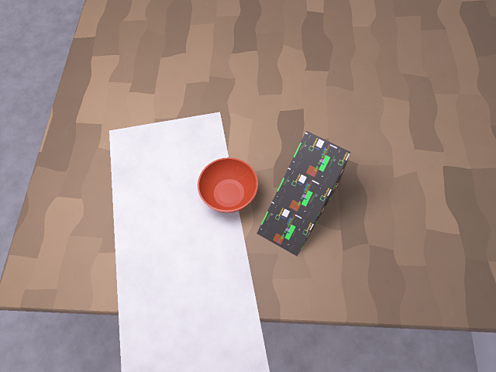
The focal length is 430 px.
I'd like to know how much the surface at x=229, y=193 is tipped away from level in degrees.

0

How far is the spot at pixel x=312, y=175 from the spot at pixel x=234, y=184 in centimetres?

15.6

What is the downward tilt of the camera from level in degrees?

64

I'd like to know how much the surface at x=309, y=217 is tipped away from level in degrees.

35

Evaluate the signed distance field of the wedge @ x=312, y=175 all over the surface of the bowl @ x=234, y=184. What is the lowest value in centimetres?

3.1

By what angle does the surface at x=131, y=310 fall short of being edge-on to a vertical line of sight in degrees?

90

